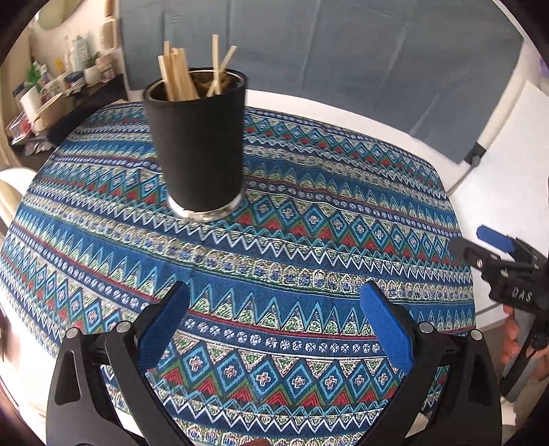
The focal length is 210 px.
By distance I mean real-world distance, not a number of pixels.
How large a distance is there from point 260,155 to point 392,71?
0.413 m

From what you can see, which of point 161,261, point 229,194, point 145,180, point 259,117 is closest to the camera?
point 161,261

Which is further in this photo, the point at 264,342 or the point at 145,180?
the point at 145,180

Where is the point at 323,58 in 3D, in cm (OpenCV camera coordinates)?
(12.0, -40.1, 38.7)

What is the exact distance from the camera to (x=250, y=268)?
0.804 ft

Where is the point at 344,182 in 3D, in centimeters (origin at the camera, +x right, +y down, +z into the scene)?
(12.2, -7.1, 34.9)

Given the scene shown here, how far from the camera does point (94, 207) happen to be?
0.251 m

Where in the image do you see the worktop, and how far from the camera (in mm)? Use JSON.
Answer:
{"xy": [343, 166], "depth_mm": 368}

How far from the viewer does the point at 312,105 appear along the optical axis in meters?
0.502

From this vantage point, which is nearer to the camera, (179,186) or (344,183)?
(179,186)

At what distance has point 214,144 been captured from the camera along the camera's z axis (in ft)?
0.615

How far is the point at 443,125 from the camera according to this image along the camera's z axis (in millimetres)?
428

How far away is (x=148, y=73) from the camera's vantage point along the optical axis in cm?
45.3

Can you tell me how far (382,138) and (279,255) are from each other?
496 mm

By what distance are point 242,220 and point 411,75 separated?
1.790ft

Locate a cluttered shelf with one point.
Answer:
[69,82]

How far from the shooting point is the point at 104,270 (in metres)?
0.207

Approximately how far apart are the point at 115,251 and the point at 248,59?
52.1 centimetres

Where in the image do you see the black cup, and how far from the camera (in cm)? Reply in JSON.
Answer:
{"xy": [199, 144], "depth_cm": 17.9}

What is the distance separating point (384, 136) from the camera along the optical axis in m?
0.515

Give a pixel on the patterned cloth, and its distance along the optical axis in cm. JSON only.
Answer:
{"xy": [308, 247], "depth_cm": 27.1}
